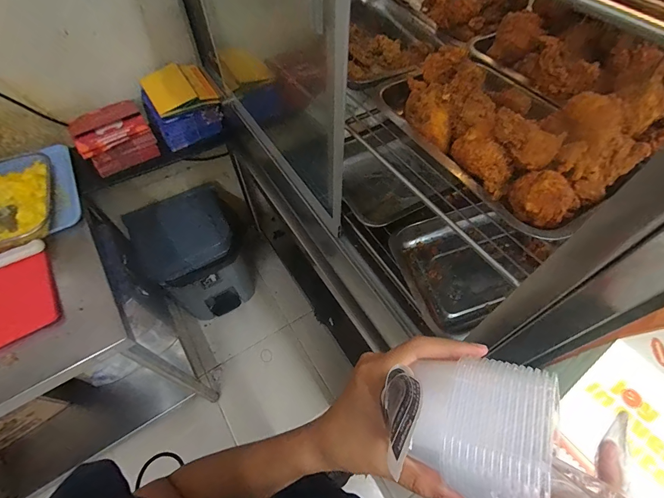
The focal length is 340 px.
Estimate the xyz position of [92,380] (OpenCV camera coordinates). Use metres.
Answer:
(-0.760, 0.418, 1.068)

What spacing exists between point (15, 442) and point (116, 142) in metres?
0.969

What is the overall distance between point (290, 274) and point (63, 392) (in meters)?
0.878

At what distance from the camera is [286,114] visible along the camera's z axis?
102.5 centimetres

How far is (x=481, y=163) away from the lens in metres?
0.356

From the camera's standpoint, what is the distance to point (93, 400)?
1.132 m

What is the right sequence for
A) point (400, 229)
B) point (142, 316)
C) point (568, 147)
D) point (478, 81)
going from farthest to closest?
point (142, 316) > point (400, 229) > point (478, 81) > point (568, 147)

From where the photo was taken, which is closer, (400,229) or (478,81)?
(478,81)

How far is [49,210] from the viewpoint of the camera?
2.605ft

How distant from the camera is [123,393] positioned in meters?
1.164

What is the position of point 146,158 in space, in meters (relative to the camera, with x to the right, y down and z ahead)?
(-0.505, -0.247, 0.930)

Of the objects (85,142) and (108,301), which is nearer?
(108,301)

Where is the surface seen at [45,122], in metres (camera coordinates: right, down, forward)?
(-0.716, -0.317, 0.860)

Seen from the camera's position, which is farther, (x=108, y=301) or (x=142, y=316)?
(x=142, y=316)

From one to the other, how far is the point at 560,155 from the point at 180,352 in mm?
1296

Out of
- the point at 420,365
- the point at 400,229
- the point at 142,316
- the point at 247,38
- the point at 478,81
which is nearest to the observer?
the point at 420,365

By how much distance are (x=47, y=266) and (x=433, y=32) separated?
0.894 meters

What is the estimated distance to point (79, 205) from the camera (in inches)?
32.33

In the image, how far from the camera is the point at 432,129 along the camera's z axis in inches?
15.64

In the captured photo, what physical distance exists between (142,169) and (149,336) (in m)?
0.537

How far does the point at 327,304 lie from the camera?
4.725 ft

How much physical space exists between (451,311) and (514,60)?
37.6cm

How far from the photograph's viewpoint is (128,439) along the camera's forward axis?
114.7 cm
